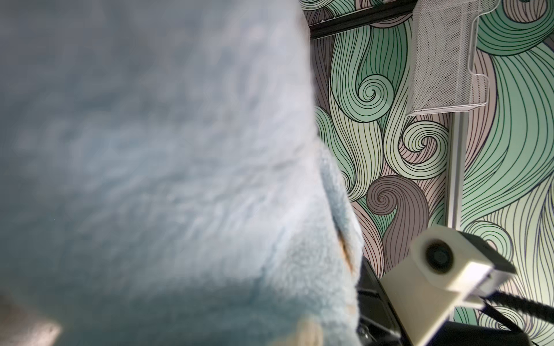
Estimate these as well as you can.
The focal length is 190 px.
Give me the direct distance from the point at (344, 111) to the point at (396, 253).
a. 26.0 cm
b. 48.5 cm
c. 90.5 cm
b. 48.5 cm
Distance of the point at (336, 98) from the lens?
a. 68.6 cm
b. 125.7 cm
a. 68.6 cm
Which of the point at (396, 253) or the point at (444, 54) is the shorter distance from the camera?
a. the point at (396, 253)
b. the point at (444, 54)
b. the point at (444, 54)
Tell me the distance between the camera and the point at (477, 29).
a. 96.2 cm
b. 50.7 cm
b. 50.7 cm
